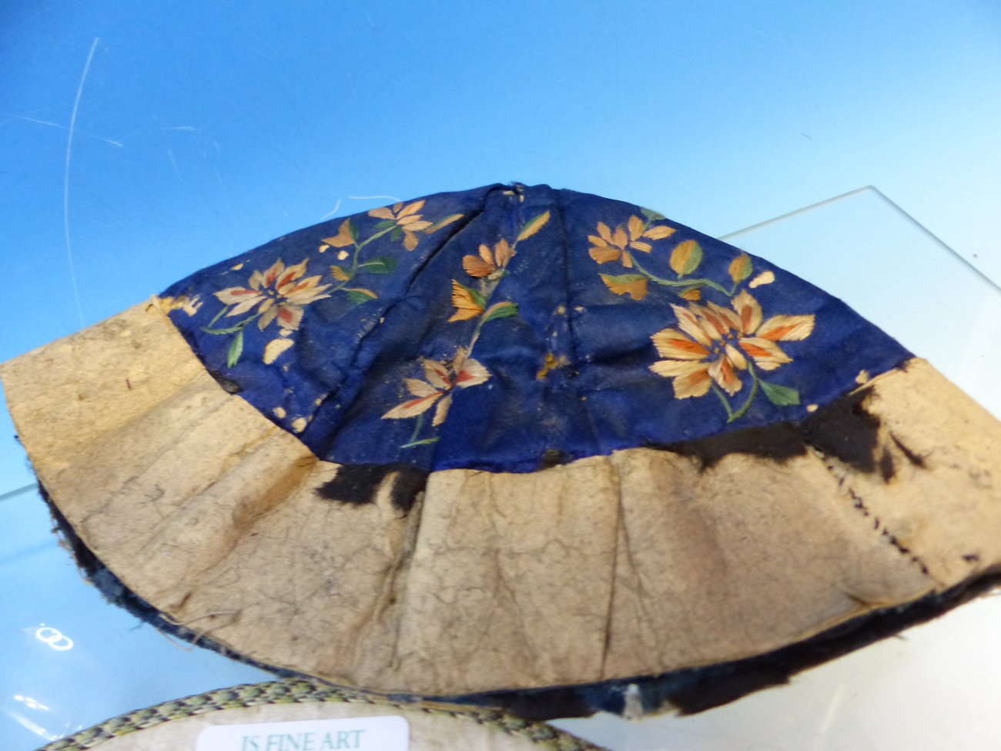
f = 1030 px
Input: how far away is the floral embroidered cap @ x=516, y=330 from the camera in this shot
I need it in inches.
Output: 11.0 inches
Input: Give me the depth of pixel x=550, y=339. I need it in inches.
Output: 11.0 inches
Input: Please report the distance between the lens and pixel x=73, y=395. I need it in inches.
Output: 11.1 inches
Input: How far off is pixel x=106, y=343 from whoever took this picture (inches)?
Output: 11.5 inches
